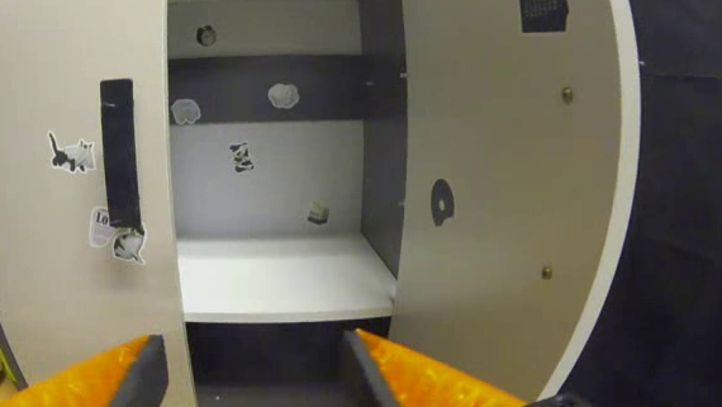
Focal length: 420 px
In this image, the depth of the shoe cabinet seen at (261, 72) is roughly 0.61 m.
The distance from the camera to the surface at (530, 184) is 0.22 m.
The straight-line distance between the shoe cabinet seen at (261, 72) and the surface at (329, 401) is 0.59 m.
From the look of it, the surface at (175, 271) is 0.37 m from the camera.
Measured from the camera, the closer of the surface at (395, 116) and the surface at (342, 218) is the surface at (395, 116).
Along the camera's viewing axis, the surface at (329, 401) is 0.54 m out.
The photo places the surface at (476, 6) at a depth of 0.24 m.
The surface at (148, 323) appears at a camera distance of 0.39 m.
